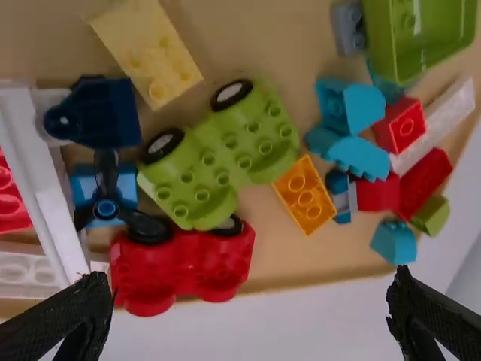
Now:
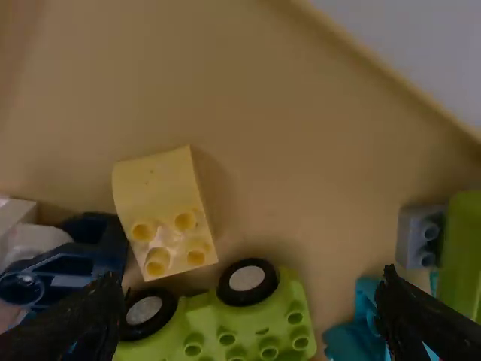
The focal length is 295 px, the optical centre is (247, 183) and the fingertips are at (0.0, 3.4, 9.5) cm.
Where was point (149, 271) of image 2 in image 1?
[154, 97]
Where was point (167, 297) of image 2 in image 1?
[175, 132]
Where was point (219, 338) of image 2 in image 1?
[225, 144]
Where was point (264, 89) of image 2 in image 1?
out of view
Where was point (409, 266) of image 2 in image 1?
[348, 51]
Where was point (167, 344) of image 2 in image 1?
[188, 156]
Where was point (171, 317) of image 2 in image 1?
[183, 138]
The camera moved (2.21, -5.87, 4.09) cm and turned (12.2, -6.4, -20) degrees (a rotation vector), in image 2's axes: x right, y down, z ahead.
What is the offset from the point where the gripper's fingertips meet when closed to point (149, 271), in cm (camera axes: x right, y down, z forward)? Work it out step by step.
Match in image 1: (154, 97)
Lens distortion: small
With the camera's turn undone = (154, 97) rotated by (-12.2, 6.4, 20) degrees = (214, 143)
Parallax in y = 143 - 271 = -128 px
Pixels from centre = 143 - 183 = -40 px
Depth = (focal length · move down - pixels from centre · move ahead) / parallax = (295 · (-5.87) - (-40) · 4.09) / (-128) = (-1731.65 - (-163.6)) / (-128) = -1568.05 / (-128) = 12.3 cm
Right of the camera = (x - centre x) · depth / focal length = (149 - 247) · 12.3 / 295 = -4.1 cm
Down from the camera = (y - centre y) · depth / focal length = (271 - 183) · 12.3 / 295 = 3.7 cm
From the fingertips = (right, down, depth) - fingertips = (-4.1, 3.7, 12.3) - (0.0, 3.4, 9.5) = (-4.1, 0.3, 2.8) cm
If I closed now, would that point be between the fingertips? no
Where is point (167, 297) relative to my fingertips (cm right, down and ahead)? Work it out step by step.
Match in image 1: (175, 132)
Lens distortion: small
With the camera's turn undone = (175, 132) rotated by (-12.2, 6.4, 20) degrees = (220, 179)
Parallax in y = 179 - 297 = -118 px
Pixels from centre = 179 - 183 = -4 px
Depth = (focal length · move down - pixels from centre · move ahead) / parallax = (295 · (-5.87) - (-4) · 4.09) / (-118) = (-1731.65 - (-16.36)) / (-118) = -1715.29 / (-118) = 14.5 cm
Right of the camera = (x - centre x) · depth / focal length = (167 - 247) · 14.5 / 295 = -3.9 cm
Down from the camera = (y - centre y) · depth / focal length = (297 - 183) · 14.5 / 295 = 5.6 cm
From the fingertips = (right, down, depth) - fingertips = (-3.9, 5.6, 14.5) - (0.0, 3.4, 9.5) = (-3.9, 2.2, 5.0) cm
If I closed now, would that point be between the fingertips? no
